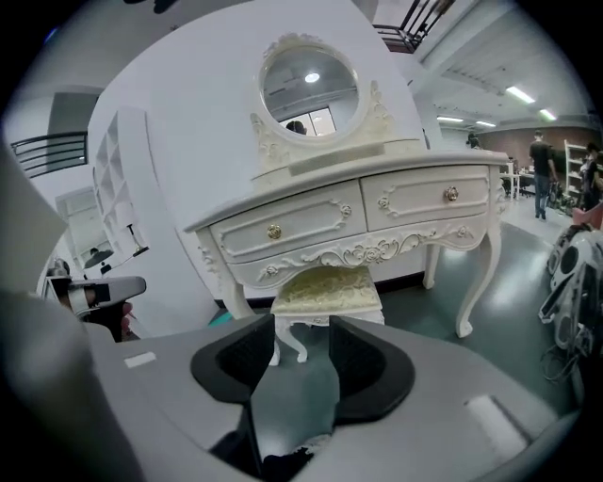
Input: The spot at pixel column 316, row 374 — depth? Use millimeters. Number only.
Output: 511
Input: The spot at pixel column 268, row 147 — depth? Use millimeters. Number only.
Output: 561
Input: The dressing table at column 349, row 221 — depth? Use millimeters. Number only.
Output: 298
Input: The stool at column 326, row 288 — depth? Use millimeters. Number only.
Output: 434
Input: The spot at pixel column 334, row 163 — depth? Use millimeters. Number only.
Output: 489
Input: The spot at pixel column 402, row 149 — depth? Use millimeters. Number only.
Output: 399
